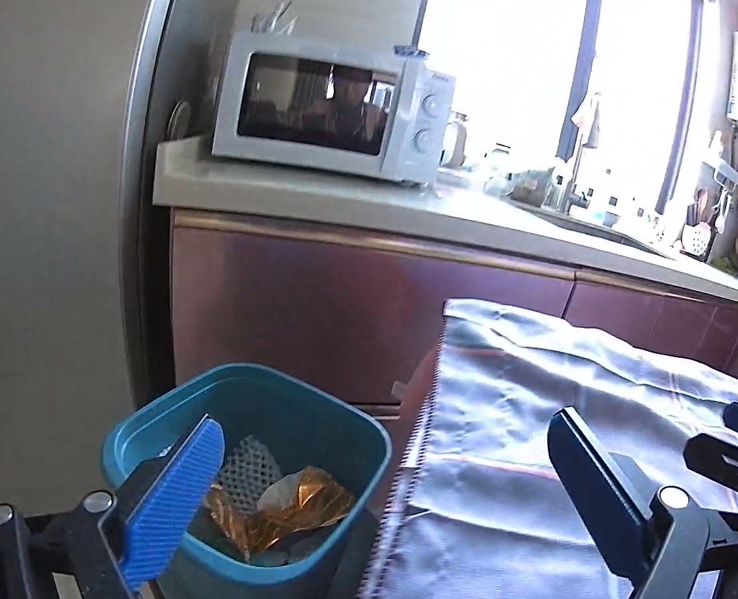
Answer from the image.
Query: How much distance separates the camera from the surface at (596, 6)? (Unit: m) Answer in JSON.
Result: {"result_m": 1.087}
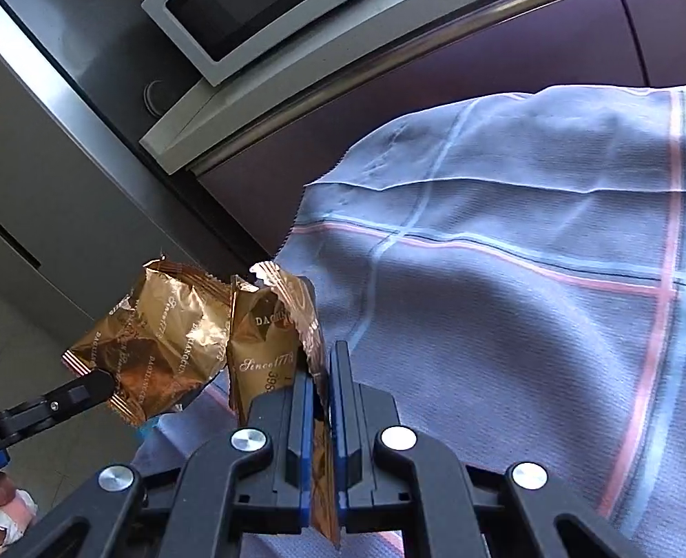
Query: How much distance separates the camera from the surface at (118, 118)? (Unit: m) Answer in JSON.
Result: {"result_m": 0.630}
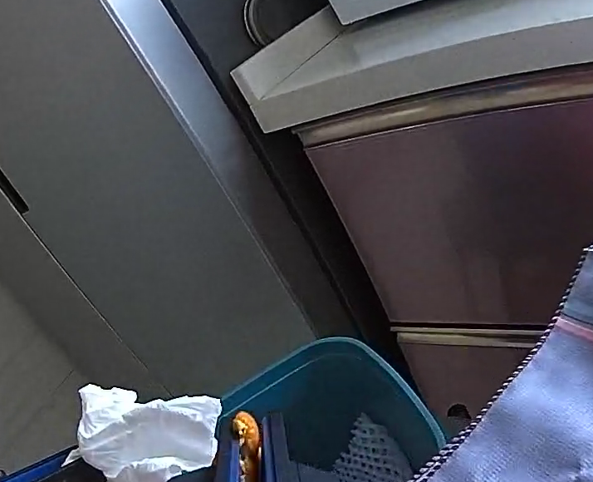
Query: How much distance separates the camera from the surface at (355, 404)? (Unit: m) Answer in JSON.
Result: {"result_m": 0.416}
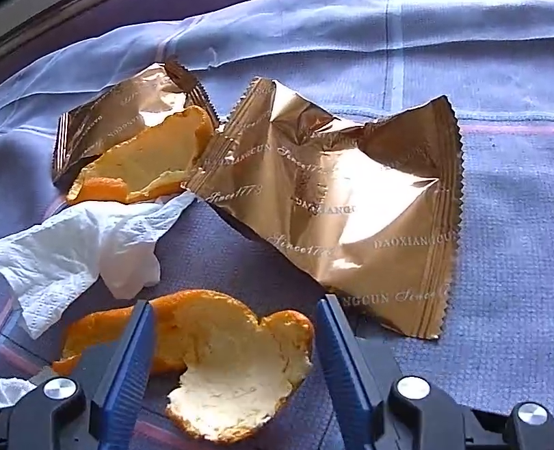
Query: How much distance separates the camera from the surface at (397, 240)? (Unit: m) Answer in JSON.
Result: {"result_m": 0.137}
